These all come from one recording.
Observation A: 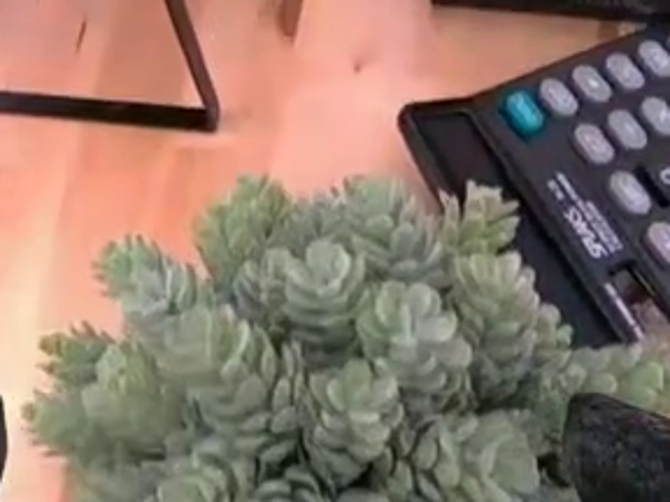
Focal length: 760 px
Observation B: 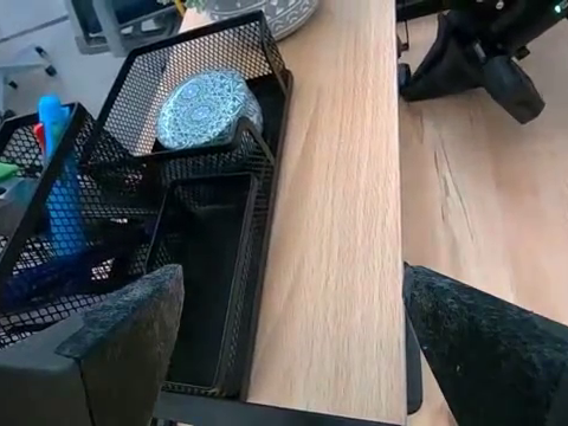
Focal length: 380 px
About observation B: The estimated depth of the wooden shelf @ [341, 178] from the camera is 216 mm.
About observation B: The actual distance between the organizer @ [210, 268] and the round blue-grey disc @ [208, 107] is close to 92 mm.
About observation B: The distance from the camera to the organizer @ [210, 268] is 200 mm.
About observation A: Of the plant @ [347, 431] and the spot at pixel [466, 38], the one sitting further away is the spot at pixel [466, 38].
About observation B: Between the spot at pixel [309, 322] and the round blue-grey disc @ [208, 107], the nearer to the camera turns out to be the spot at pixel [309, 322].
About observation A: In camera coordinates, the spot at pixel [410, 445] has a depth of 138 mm.
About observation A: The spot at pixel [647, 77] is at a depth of 299 mm.
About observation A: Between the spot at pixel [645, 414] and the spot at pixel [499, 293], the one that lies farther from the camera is the spot at pixel [499, 293].
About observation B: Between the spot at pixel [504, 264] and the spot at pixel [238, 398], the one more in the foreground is the spot at pixel [238, 398].
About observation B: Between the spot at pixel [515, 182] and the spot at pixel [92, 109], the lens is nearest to the spot at pixel [515, 182].
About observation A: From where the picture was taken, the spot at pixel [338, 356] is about 143 mm away.
